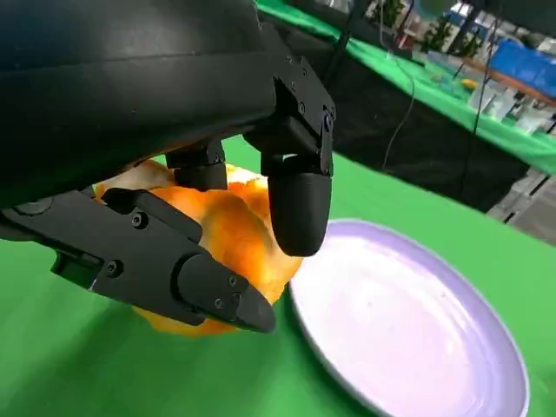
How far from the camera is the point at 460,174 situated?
3.165 feet

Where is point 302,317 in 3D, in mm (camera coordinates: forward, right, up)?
(220, 13, -69)

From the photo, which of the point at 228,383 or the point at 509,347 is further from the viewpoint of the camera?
the point at 509,347

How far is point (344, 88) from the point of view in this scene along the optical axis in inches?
35.51

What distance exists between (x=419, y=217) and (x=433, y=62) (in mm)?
1127

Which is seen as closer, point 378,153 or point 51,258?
point 51,258

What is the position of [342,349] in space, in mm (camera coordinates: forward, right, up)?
(239, 42, -98)

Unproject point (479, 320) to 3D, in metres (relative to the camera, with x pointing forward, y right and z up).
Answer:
(0.300, 0.175, -0.098)

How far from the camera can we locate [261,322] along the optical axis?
0.12 metres

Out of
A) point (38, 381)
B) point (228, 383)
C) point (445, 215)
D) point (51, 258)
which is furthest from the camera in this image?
point (445, 215)

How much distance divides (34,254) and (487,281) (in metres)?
0.43

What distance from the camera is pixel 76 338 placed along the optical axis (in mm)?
183

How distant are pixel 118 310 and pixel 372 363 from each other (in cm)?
17.2

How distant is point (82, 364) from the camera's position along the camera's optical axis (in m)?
0.17

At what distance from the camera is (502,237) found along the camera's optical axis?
1.683 feet

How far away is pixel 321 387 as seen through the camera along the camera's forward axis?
0.21m

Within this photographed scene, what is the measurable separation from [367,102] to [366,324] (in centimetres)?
76.3

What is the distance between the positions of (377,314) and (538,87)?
0.98 m

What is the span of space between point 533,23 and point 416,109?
1.75 metres

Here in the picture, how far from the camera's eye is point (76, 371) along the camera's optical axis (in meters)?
0.17

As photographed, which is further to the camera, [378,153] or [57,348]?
[378,153]

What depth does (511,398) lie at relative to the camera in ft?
0.77

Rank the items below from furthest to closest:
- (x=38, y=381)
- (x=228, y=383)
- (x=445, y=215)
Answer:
1. (x=445, y=215)
2. (x=228, y=383)
3. (x=38, y=381)
